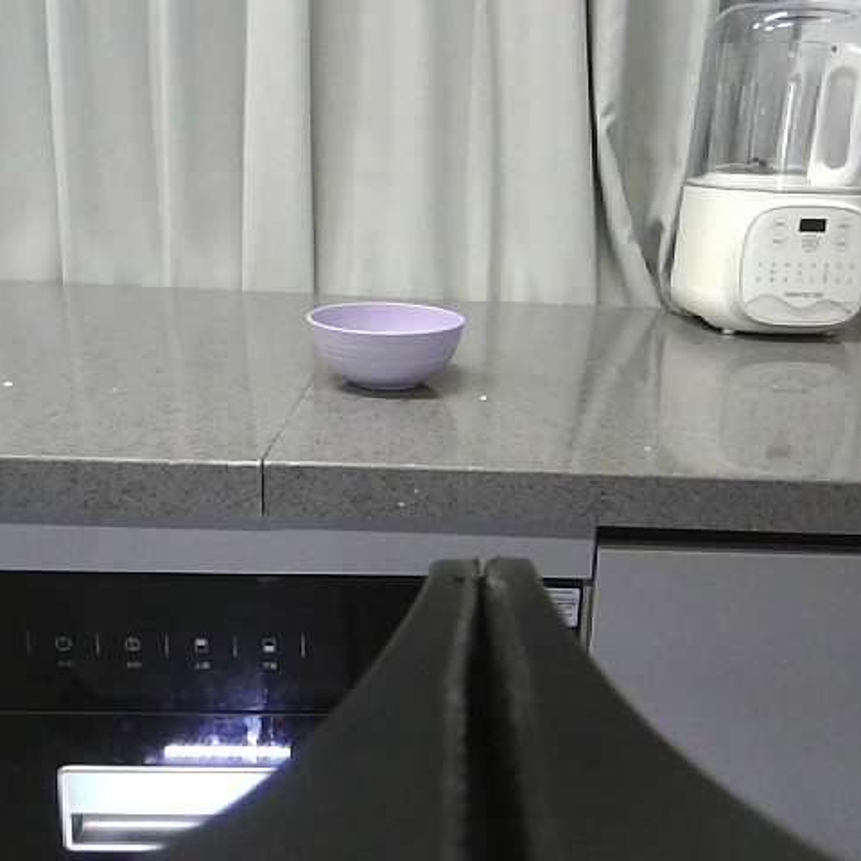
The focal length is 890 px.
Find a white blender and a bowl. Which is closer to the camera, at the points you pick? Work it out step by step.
White blender: pixel (775, 219), depth ≈ 97.6 cm
Bowl: pixel (384, 345), depth ≈ 70.7 cm
Compare the depths: 70.7 < 97.6
Closer to the camera: bowl
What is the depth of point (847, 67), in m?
0.981
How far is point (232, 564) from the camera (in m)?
0.615
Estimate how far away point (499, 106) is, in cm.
115.9
